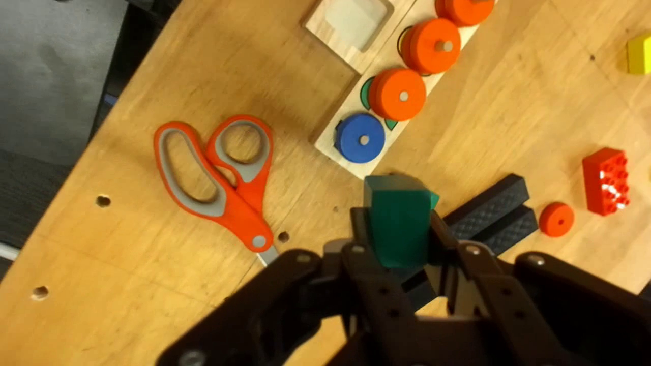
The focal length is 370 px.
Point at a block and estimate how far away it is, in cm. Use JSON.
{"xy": [399, 224], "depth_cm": 15.4}
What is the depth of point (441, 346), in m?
0.086
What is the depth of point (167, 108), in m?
0.250
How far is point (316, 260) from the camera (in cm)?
12.0
